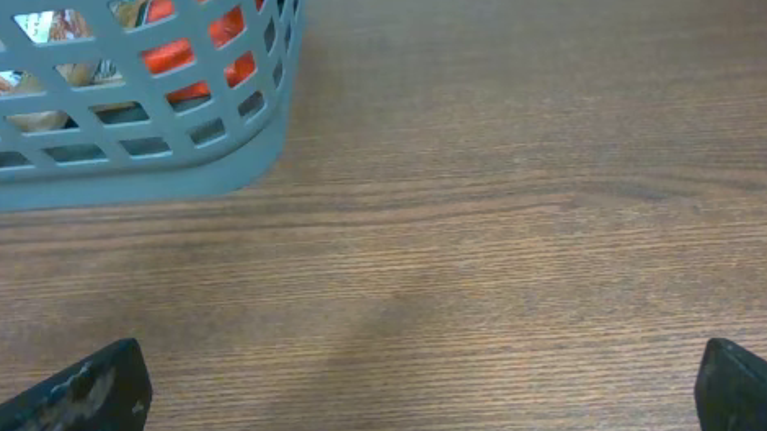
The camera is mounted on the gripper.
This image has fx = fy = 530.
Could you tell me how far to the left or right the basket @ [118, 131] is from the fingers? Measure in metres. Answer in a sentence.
To line the gripper up with the basket, it needs to move 0.143 metres left.
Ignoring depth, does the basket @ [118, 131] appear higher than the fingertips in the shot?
Yes.
